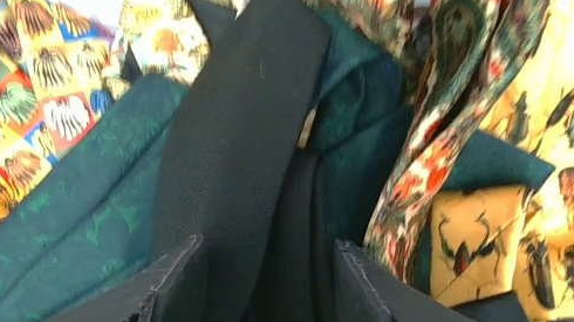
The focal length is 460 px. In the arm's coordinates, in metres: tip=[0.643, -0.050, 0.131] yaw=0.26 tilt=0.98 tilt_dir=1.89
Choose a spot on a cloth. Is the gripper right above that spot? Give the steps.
Cloth: pixel (1, 93)
Spot straight below the gripper: (267, 250)
Gap right in the image ≈ -0.119 m
Gap up in the image ≈ 0.066 m
Image right, in the arm's axes = (cos(yaw), sin(yaw)) = (cos(0.26), sin(0.26)) = (0.966, 0.257)
Image up, in the arm's axes = (-sin(yaw), cos(yaw)) = (-0.257, 0.966)
Move = gap right × image right + gap up × image up = -0.119 × (0.966, 0.257) + 0.066 × (-0.257, 0.966) = (-0.132, 0.033) m
Target = tip + move = (0.643, -0.050) + (-0.132, 0.033) = (0.511, -0.017) m
Length of the move = √((-0.132)² + 0.033²) = 0.136 m
Lined up (within 0.02 m)? 0.136 ≥ 0.02, so no
